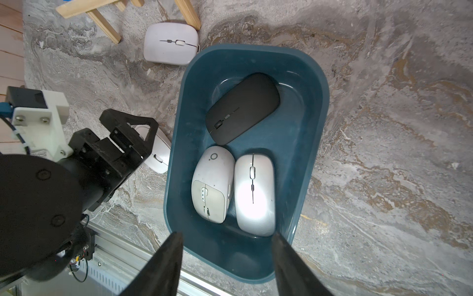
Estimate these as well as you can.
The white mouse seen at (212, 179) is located 14 cm from the end effector's fingertips.
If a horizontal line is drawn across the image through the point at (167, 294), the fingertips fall above it.
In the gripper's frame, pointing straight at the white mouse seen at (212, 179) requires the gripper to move down.
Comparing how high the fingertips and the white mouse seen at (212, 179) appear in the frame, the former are lower.
